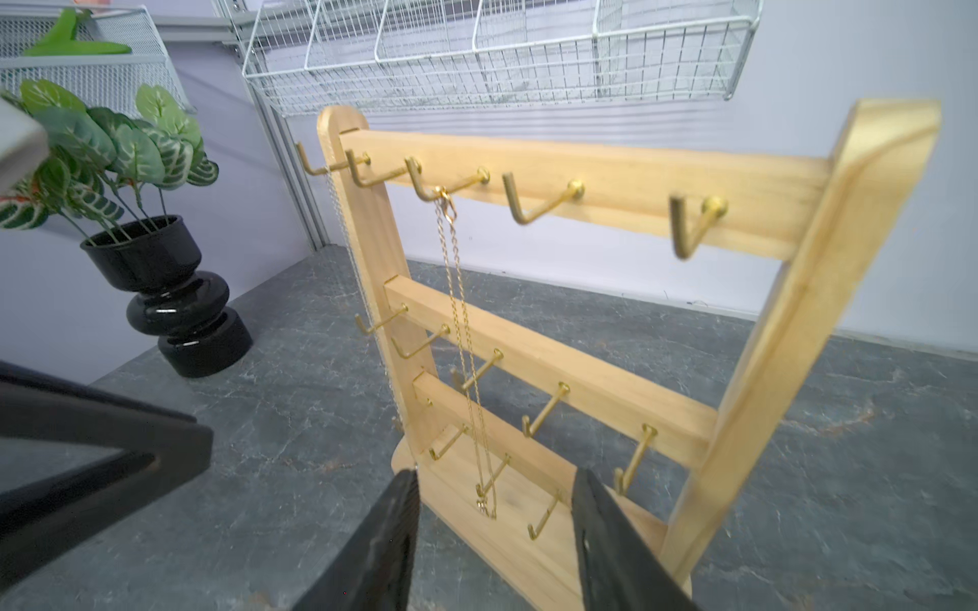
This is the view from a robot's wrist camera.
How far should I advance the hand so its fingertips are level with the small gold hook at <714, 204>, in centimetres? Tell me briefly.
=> Around 2.8 cm forward.
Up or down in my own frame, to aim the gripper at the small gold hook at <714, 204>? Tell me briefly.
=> Move the gripper up.
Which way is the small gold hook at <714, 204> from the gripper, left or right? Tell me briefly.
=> right
